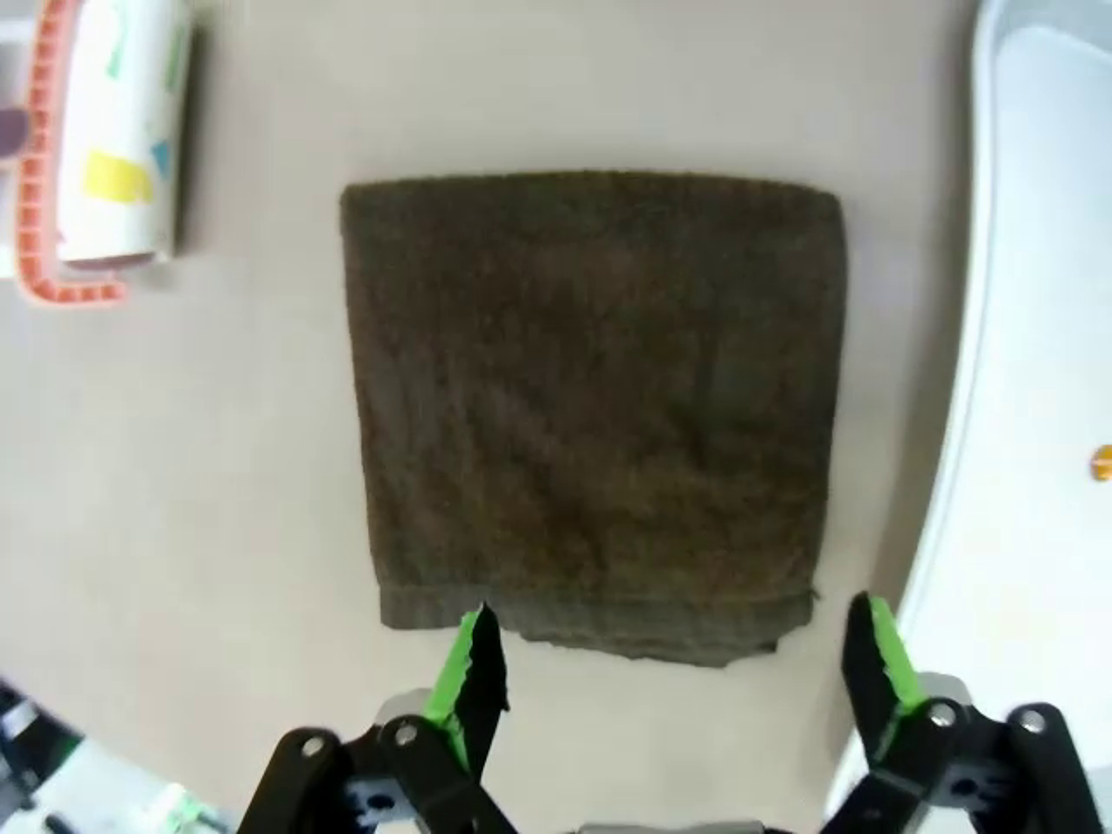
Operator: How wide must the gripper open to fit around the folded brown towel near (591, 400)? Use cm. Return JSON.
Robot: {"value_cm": 16.2}
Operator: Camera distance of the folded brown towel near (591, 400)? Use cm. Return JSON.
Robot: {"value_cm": 20.2}
